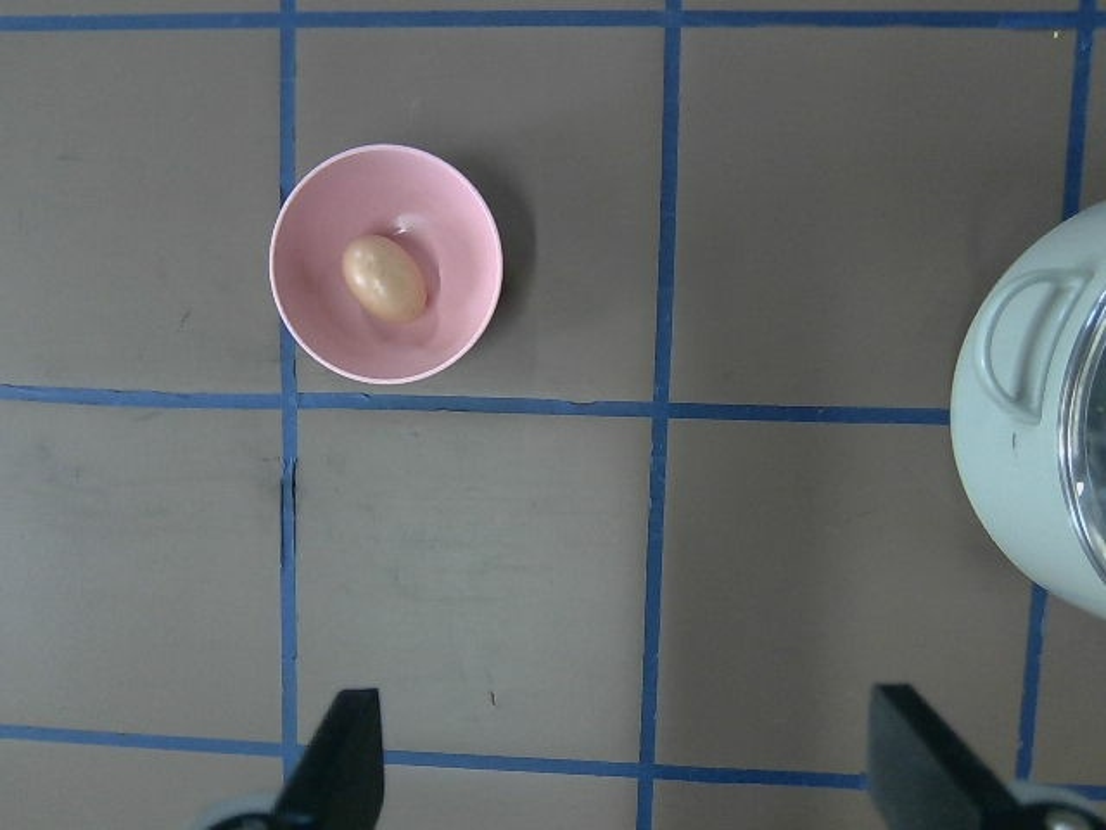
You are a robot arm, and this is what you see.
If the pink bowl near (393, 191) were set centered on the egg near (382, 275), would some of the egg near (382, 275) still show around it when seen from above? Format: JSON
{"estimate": "no"}
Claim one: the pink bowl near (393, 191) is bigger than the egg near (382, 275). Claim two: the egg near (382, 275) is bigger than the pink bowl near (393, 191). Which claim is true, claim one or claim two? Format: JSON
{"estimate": "claim one"}
